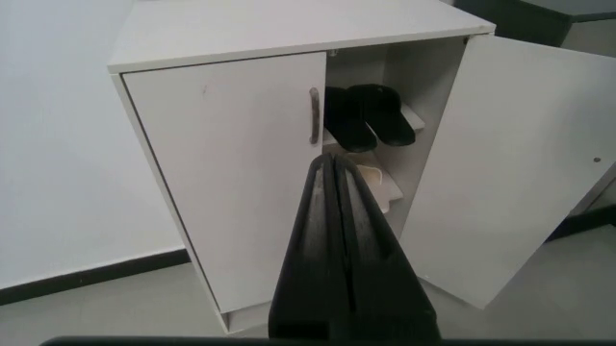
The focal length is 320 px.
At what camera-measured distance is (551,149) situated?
472mm

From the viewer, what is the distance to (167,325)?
0.864 meters

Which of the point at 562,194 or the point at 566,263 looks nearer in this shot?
the point at 562,194

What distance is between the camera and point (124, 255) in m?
0.905

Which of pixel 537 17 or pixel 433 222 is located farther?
pixel 433 222

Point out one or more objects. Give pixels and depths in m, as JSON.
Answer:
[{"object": "closed door", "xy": [231, 164], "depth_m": 0.451}]

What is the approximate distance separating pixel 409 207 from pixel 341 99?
298 millimetres

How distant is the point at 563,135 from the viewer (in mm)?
454

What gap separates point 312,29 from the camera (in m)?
0.402

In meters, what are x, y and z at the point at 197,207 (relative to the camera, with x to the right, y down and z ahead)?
(-0.165, 0.047, 0.484)

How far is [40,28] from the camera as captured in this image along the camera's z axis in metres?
0.514

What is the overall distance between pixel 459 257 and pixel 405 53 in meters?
0.454

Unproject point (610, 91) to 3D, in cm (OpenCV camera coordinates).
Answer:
(38.9, -10.7, 39.9)

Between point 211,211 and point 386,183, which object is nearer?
point 211,211

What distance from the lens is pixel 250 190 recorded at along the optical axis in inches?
19.61

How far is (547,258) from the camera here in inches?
41.54

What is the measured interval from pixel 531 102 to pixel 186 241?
573mm

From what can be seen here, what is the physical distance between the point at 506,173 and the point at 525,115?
10.7 cm
